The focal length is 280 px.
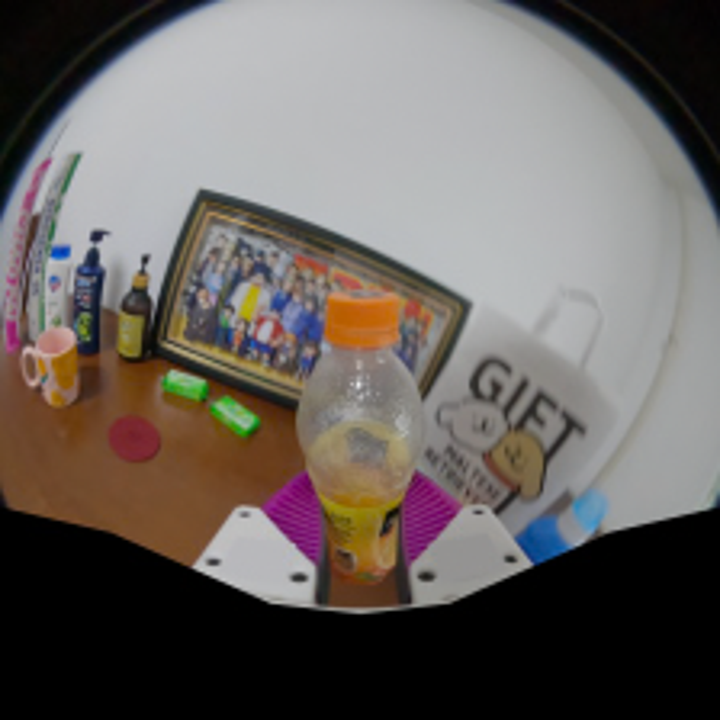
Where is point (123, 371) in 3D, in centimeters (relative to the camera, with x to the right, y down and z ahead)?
(-45.3, 2.4, 38.6)

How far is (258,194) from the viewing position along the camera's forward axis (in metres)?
0.490

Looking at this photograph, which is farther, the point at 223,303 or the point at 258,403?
the point at 258,403

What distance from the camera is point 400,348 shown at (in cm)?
58.5

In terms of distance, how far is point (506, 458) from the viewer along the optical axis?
38.7 centimetres

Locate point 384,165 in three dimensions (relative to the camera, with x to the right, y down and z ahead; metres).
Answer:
(0.048, -0.415, 0.499)

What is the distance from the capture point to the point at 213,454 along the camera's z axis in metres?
0.363

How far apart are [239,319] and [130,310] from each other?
0.750 ft

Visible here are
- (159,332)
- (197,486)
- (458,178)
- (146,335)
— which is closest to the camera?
(197,486)

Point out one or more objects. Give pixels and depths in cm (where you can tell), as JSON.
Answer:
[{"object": "wooden table", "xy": [98, 483]}, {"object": "orange cap", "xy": [361, 319]}, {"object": "framed group photograph", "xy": [274, 297], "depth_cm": 50.8}]

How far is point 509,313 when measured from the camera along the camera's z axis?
65.4 centimetres

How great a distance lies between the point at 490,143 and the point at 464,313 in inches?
18.21

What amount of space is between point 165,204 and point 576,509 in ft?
3.194

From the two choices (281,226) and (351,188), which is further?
(351,188)

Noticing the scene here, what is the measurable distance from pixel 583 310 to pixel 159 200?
1.113m

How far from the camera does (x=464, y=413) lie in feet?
1.471

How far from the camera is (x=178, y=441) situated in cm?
34.3

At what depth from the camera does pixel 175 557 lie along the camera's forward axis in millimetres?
188
